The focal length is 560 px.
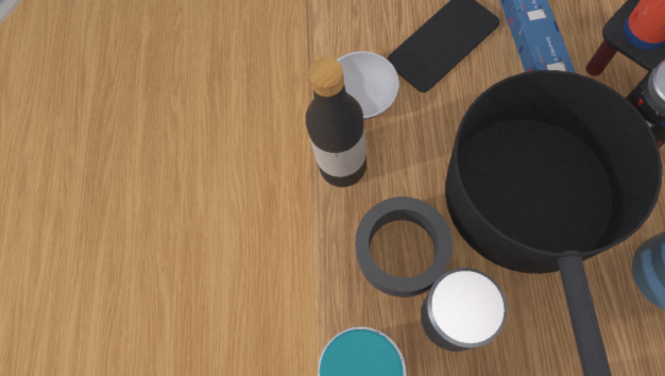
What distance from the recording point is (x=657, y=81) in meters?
0.550

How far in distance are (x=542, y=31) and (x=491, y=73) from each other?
78mm

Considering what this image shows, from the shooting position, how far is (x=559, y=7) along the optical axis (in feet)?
2.459

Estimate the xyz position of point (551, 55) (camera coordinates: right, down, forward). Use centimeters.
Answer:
(26.6, -16.1, 68.3)

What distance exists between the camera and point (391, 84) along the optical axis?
28.21 inches

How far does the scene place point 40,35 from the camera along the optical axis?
1691 mm

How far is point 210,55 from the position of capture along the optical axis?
63.72 inches

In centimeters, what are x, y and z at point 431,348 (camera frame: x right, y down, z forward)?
(11.0, 17.8, 62.9)

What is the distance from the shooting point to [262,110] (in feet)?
5.082

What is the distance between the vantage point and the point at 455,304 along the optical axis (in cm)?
53.5

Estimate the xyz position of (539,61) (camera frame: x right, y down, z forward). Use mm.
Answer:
(251, -154, 683)

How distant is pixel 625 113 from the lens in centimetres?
58.9

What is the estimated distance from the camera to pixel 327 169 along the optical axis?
2.113 feet
